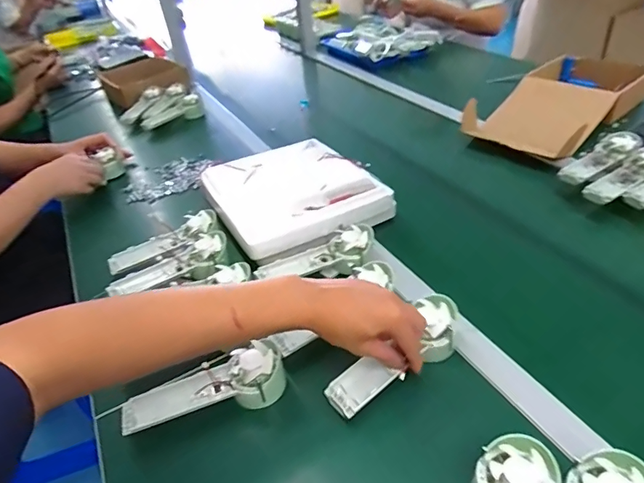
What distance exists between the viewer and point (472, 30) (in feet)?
5.022

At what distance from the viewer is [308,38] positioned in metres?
1.472

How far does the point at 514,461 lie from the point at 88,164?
0.884 m

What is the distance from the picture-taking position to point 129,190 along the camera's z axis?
36.90 inches

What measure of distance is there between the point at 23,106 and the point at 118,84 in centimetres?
37.9

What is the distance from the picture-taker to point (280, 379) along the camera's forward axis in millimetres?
498

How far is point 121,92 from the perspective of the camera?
126.5 cm

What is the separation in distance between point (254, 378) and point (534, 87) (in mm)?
793

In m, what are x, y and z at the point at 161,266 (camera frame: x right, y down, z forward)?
(-0.241, 0.037, 0.664)

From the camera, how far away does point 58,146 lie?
1001 mm

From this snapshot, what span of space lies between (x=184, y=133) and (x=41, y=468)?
3.068 ft

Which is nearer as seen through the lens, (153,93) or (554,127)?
(554,127)

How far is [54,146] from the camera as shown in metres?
1.003

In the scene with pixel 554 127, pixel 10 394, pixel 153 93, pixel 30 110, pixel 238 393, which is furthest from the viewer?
pixel 30 110

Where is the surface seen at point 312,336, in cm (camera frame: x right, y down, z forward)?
(-1.1, 11.1, 52.0)

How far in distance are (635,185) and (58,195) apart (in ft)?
3.275

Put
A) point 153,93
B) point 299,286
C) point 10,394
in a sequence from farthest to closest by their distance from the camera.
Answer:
point 153,93 > point 299,286 > point 10,394

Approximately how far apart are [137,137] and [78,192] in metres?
0.356

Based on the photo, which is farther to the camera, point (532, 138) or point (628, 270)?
point (532, 138)

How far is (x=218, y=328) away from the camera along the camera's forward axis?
387mm

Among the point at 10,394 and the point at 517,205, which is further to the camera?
the point at 517,205

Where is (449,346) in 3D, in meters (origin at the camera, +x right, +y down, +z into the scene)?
(0.144, 0.118, 0.500)

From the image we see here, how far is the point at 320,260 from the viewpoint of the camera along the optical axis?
0.631m
